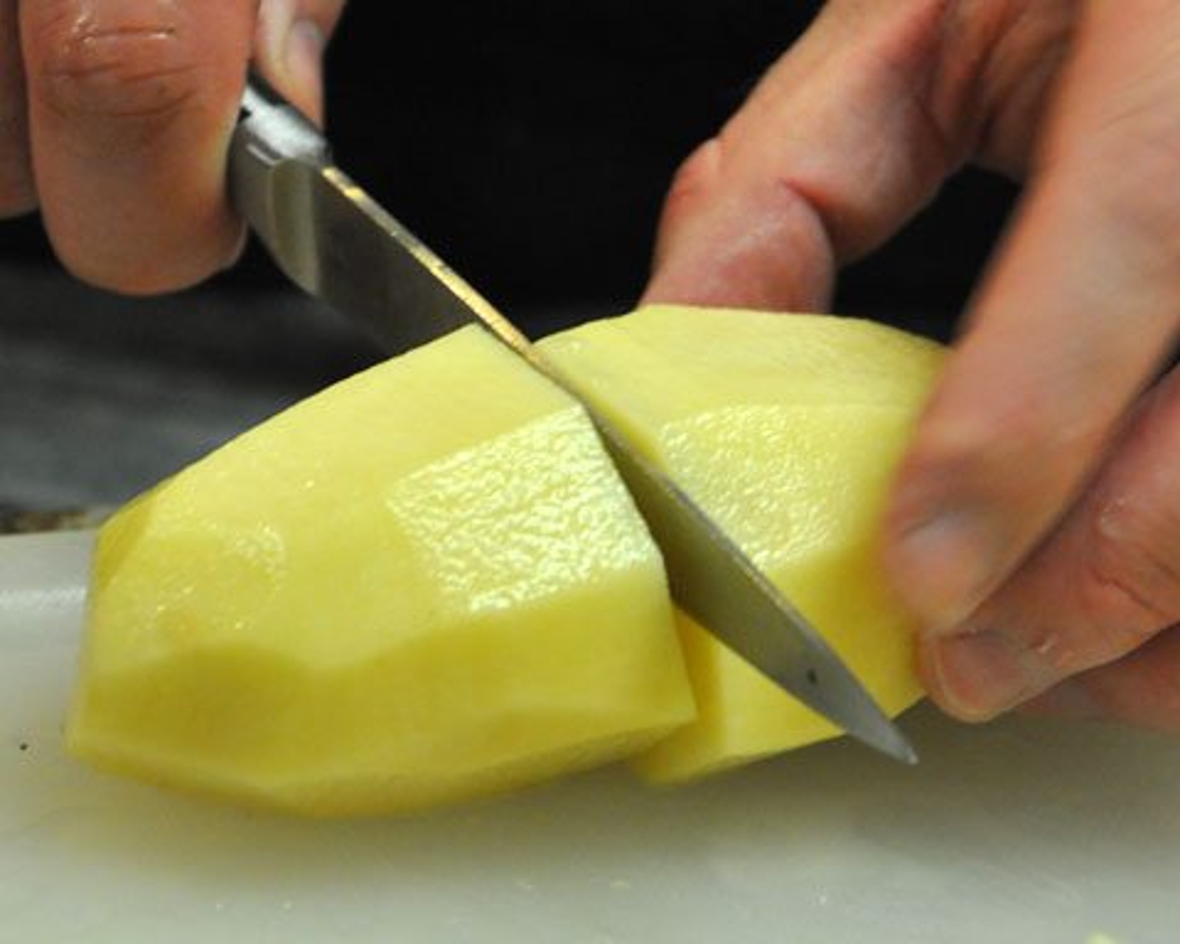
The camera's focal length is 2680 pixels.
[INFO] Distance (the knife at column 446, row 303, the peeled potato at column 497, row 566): 3.9 cm
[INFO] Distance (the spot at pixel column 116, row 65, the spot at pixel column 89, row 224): 2.6 cm
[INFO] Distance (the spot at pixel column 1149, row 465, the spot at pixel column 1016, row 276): 2.6 cm
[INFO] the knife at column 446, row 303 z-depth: 29.7 cm
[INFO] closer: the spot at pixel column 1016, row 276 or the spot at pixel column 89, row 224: the spot at pixel column 1016, row 276
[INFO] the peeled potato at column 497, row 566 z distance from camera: 27.1 cm
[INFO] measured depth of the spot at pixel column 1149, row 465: 27.5 cm
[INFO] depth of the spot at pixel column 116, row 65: 29.2 cm
